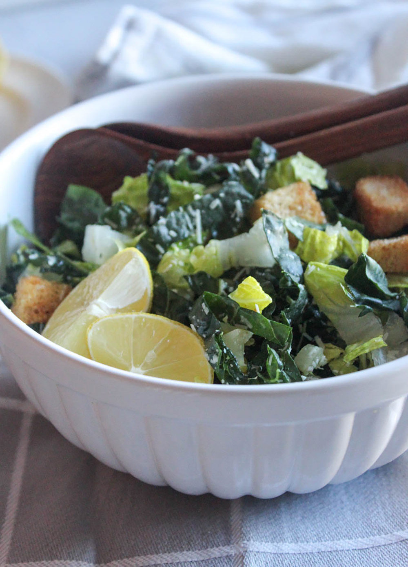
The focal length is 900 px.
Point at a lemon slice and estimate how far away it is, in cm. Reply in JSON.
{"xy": [149, 347], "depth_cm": 36.1}
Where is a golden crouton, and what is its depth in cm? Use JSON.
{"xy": [290, 203], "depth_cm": 43.7}
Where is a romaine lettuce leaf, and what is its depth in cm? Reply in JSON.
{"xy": [340, 303], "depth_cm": 38.2}
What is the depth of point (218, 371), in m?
0.35
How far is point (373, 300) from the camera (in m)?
0.38
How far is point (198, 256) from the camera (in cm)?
41.0
